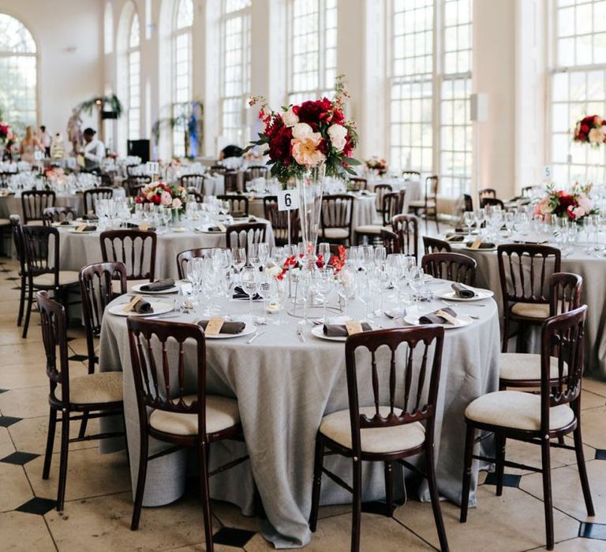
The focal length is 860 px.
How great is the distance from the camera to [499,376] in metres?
3.95

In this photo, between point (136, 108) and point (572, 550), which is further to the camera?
point (136, 108)

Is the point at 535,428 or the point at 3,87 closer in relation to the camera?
the point at 535,428

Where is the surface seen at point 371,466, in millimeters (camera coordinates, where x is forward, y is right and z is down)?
(3670, 292, 816)

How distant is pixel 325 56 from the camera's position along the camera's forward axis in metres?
16.5

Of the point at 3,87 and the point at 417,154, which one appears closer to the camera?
the point at 417,154

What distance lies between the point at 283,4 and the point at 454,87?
5172mm

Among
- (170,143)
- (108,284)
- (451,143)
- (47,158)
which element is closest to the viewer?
(108,284)

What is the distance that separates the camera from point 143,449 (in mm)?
3459

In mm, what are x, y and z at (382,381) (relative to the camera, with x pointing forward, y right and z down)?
(3471, 321, 427)

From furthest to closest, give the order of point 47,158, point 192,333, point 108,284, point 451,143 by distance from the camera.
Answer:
point 47,158, point 451,143, point 108,284, point 192,333

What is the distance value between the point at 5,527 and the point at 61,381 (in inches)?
24.9

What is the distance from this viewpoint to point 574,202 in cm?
632

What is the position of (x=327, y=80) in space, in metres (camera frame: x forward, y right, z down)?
(16.45, 0.48, -3.75)

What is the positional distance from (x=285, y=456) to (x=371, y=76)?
12.4m

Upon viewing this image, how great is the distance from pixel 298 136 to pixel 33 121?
24293mm

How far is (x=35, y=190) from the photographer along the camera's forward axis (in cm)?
1035

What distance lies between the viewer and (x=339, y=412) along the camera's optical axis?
340cm

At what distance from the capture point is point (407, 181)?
42.7ft

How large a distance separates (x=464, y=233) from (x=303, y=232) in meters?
2.78

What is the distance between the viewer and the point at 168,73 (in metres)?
22.9

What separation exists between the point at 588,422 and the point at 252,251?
2.08 m

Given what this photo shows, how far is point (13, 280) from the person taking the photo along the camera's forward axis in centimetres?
951
